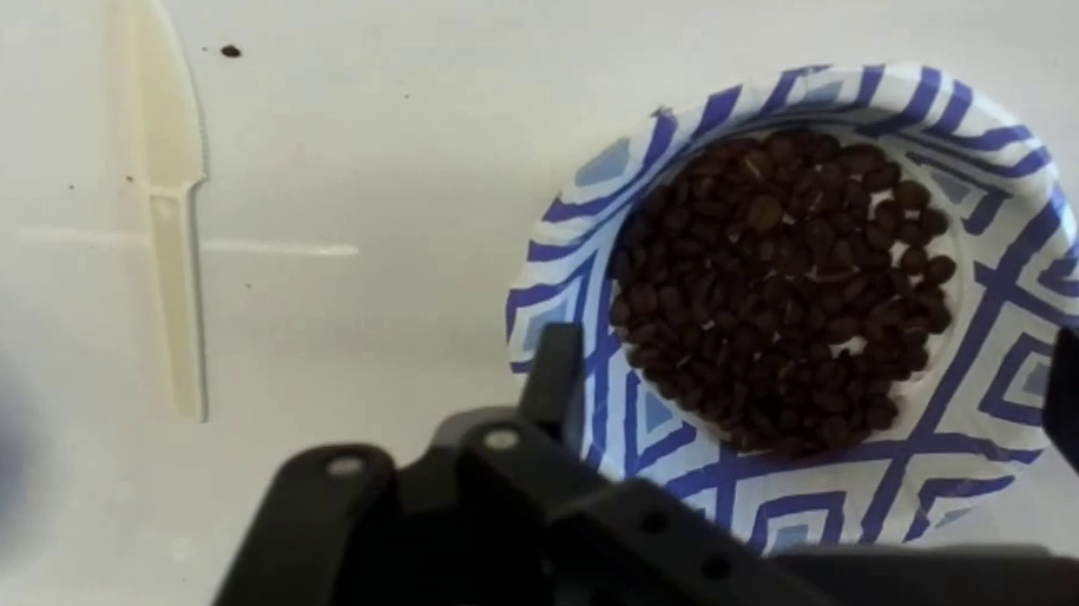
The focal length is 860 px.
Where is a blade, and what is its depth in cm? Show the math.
Location: (155, 53)
Edges: (131, 72), (187, 64)
Size in pixels = sqrt((187 - 131)**2 + (72 - 64)**2) = 57 px
Physical size ~ 1.6 cm
Depth = focal length * physical size / size in pixels = 860 * 1.6 / 57 = 24.1 cm
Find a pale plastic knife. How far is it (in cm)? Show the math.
Location: (170, 136)
Edges: (141, 188), (202, 180)
Size in pixels = sqrt((202 - 141)**2 + (188 - 180)**2) = 62 px
Physical size ~ 1.8 cm
Depth = focal length * physical size / size in pixels = 860 * 1.8 / 62 = 25.0 cm
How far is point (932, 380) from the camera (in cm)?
26.3
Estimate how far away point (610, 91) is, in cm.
23.2
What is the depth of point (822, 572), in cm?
9.3
